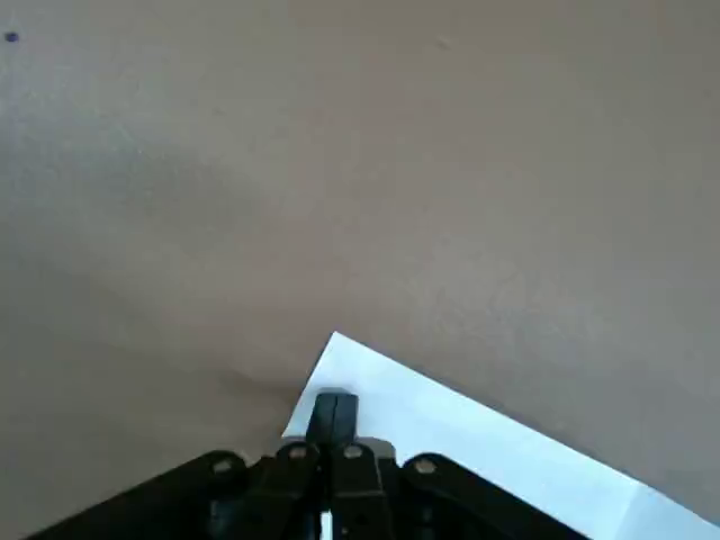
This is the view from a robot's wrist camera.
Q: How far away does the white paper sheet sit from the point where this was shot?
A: about 159 mm
